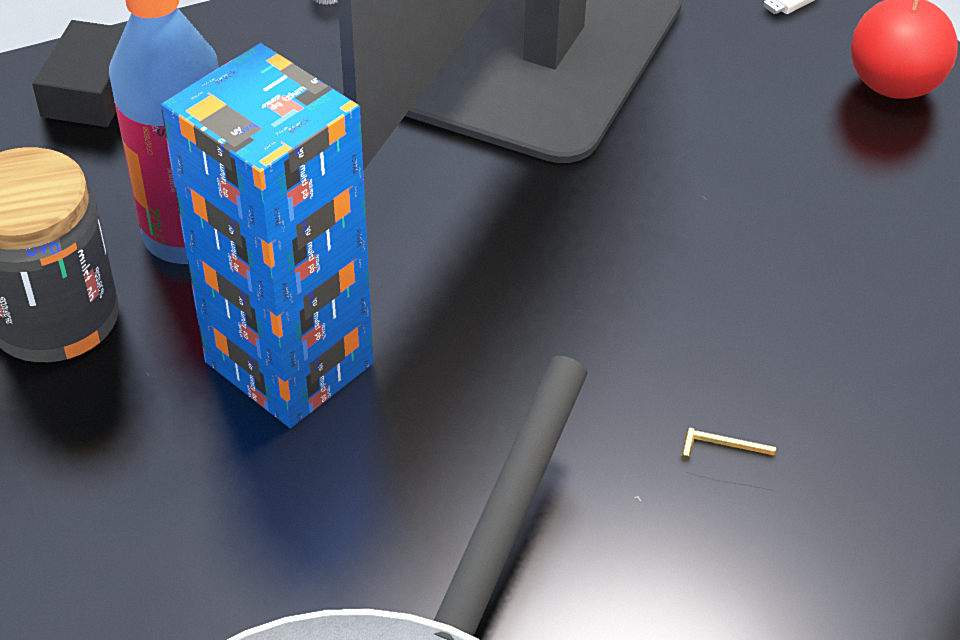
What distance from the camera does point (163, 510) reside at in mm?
897

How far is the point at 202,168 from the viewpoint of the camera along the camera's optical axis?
2.713 feet

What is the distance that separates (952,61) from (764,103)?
5.14 inches

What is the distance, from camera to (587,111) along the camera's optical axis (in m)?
1.115

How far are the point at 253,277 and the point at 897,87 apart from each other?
0.502 m

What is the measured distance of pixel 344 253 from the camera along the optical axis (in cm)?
88.2

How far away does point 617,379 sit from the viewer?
966 mm

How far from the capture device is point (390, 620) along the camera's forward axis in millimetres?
802

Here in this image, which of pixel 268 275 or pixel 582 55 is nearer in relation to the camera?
pixel 268 275

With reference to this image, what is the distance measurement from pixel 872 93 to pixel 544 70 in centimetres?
23.5

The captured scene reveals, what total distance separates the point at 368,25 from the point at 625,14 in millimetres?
360

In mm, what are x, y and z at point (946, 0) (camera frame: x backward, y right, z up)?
(-2496, 724, 496)

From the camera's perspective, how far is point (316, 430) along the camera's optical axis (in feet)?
3.072

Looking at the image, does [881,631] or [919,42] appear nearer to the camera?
[881,631]

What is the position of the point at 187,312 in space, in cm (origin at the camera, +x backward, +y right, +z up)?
(-99.7, -18.1, 0.5)

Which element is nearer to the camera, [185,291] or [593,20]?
[185,291]

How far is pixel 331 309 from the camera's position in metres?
0.902
